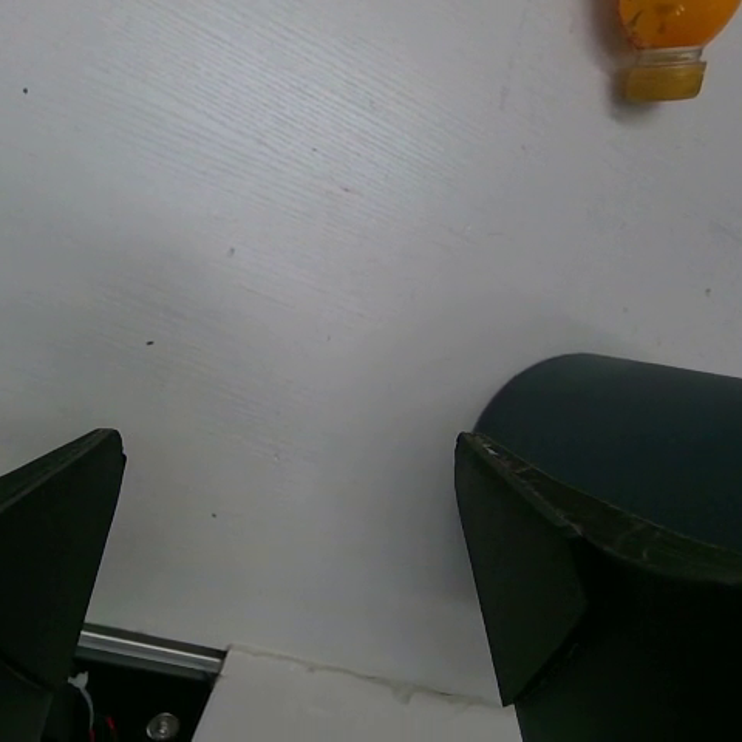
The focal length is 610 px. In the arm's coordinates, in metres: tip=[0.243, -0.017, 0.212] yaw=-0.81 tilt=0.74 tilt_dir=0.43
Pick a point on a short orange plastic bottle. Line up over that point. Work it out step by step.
Short orange plastic bottle: at (670, 31)
Spot straight below the gripper: (197, 340)
Gap right in the image ≈ 0.257 m
Gap up in the image ≈ 0.168 m
Image right, in the arm's axes = (cos(yaw), sin(yaw)) = (cos(-0.81), sin(-0.81)) = (0.689, -0.724)
Image up, in the arm's axes = (-sin(yaw), cos(yaw)) = (0.724, 0.689)
Move = gap right × image right + gap up × image up = 0.257 × (0.689, -0.724) + 0.168 × (0.724, 0.689) = (0.299, -0.070) m
New position = tip + move = (0.243, -0.017) + (0.299, -0.070) = (0.542, -0.087) m
Distance to move = √(0.299² + (-0.070)²) = 0.307 m
Already lined up (within 0.02 m)? 0.307 ≥ 0.02, so no
